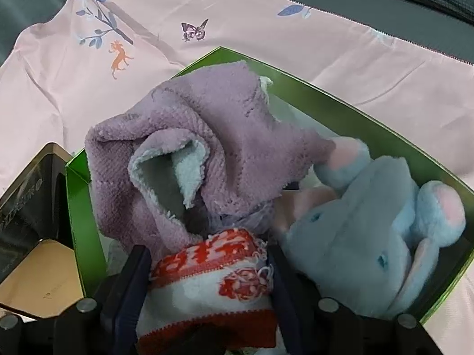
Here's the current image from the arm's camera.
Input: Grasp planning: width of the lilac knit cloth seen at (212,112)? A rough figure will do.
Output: 4 in
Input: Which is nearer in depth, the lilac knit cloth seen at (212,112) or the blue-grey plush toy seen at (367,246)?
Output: the blue-grey plush toy
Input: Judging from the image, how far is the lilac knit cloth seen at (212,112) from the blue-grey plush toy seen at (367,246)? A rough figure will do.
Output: 4 in
